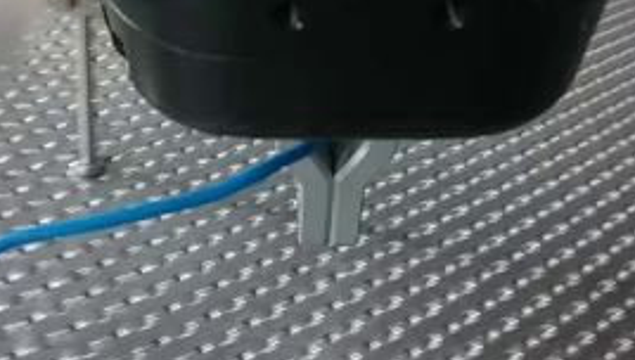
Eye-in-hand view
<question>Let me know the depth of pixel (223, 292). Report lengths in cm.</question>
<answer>around 36.2 centimeters</answer>
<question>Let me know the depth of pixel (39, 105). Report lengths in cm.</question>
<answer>around 44.7 centimeters</answer>
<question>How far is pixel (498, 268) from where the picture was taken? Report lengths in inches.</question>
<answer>around 16.3 inches</answer>
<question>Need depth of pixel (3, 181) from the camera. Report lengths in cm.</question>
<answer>around 39.5 centimeters</answer>
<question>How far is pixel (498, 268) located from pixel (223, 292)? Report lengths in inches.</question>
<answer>around 6.2 inches</answer>
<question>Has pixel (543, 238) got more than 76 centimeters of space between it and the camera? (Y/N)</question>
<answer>N</answer>
